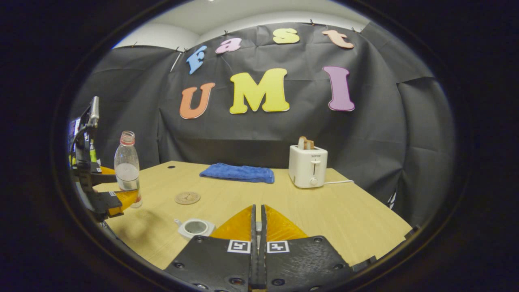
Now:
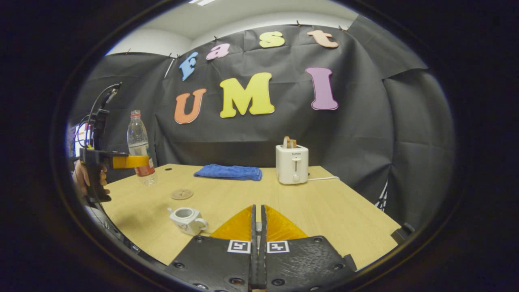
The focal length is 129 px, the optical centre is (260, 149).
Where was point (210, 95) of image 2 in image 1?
[219, 90]
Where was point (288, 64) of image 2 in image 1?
[304, 61]
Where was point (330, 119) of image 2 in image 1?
[346, 121]
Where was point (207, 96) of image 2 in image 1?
[216, 90]
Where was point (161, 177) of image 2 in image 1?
[163, 176]
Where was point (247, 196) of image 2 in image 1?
[260, 200]
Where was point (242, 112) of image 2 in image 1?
[254, 108]
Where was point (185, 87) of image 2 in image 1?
[193, 81]
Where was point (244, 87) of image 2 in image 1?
[257, 83]
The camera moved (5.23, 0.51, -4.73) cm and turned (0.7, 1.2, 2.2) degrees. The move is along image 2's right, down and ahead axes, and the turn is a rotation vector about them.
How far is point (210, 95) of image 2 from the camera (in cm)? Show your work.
Match in image 1: (219, 90)
Lens distortion: too large to triangulate
Estimated depth ≈ 80.5 cm
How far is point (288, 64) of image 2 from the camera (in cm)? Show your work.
Match in image 1: (304, 61)
Lens distortion: too large to triangulate
Estimated depth ≈ 63.5 cm
